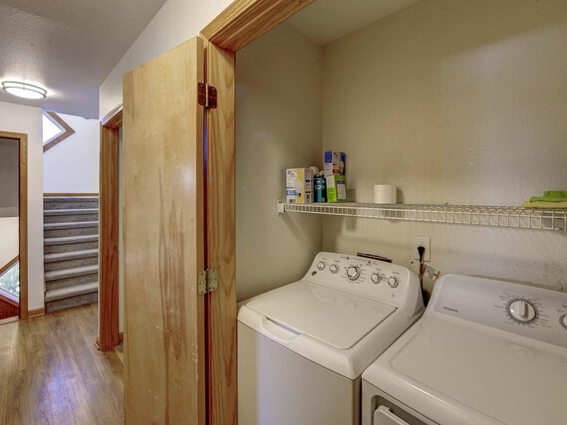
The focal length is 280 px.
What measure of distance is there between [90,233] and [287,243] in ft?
12.2

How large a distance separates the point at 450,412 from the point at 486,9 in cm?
151

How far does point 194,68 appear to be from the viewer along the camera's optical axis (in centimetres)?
103

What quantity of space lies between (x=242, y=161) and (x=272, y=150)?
8.2 inches

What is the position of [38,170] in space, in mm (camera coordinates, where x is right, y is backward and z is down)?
(-2655, -3129, -455)

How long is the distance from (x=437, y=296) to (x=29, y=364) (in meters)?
2.99

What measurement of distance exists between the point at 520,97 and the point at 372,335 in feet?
3.62

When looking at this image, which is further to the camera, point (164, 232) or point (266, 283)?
point (266, 283)

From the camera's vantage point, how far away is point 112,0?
1406 mm

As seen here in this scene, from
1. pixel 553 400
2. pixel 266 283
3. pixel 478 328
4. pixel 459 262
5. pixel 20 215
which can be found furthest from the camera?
pixel 20 215

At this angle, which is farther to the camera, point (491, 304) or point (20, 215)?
point (20, 215)

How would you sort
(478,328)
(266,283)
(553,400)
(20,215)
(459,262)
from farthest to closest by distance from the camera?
(20,215) > (266,283) > (459,262) > (478,328) > (553,400)

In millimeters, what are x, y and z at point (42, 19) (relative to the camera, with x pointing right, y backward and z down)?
(-1311, -1569, -1054)

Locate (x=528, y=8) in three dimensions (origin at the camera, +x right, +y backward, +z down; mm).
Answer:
(964, -1048, -803)

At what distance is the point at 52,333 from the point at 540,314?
3670mm

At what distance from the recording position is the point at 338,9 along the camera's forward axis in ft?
4.72

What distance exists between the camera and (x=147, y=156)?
4.11ft

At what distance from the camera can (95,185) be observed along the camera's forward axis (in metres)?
5.19

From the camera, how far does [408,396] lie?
2.27 ft

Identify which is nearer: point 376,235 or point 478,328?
point 478,328

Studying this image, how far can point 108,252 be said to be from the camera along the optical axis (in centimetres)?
244

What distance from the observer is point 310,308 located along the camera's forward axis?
3.83ft

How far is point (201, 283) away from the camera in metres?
1.06
